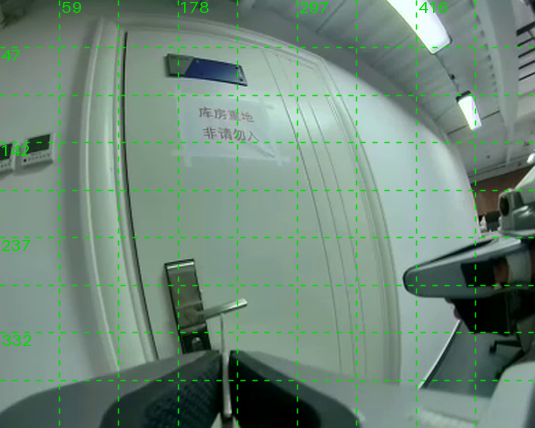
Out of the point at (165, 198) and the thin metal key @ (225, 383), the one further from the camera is the point at (165, 198).
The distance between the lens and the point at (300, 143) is 75.5 centimeters.
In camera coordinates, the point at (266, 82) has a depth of 77.3 centimeters.
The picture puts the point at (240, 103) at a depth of 66.7 centimeters.
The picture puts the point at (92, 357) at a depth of 26.3 centimeters.
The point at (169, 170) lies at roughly 47.8 centimeters from the camera.
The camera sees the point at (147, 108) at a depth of 49.2 centimeters.
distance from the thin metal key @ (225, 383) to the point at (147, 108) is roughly 63.7 centimeters
